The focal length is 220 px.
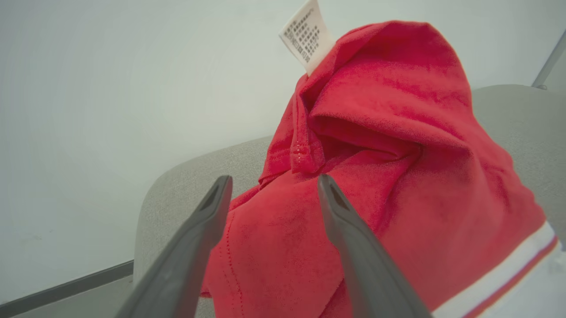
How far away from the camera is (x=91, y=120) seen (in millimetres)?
329

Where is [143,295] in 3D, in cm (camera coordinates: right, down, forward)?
(-3.7, 3.2, 5.6)

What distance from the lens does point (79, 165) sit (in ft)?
1.20

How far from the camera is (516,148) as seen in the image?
0.29 m

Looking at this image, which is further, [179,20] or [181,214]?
[179,20]

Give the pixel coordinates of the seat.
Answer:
[530,115]

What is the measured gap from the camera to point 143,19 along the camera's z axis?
0.901 feet

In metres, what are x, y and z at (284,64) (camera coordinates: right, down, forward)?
(0.003, -0.194, 0.376)

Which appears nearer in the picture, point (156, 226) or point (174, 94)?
point (156, 226)

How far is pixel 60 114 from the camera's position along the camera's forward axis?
309mm

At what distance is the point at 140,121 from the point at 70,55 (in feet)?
0.39

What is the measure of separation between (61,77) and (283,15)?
327 mm

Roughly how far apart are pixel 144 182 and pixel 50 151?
14.9 cm

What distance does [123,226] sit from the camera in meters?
0.49

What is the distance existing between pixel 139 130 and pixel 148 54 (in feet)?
0.41

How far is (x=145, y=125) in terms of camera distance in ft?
1.19

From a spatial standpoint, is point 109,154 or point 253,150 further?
point 109,154

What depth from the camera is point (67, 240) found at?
45.5 cm
